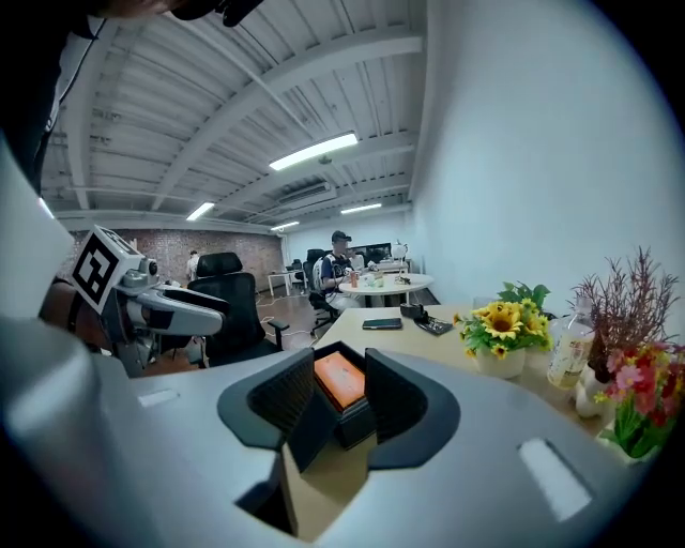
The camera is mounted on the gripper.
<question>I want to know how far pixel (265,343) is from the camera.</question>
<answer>Approximately 44.8 in</answer>
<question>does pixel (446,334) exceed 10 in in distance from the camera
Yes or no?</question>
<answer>Yes</answer>
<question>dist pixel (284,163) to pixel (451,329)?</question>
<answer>Approximately 95.5 in</answer>
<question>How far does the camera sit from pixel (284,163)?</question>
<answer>Approximately 73.0 in</answer>
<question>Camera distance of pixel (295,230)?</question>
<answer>Approximately 224.2 in</answer>
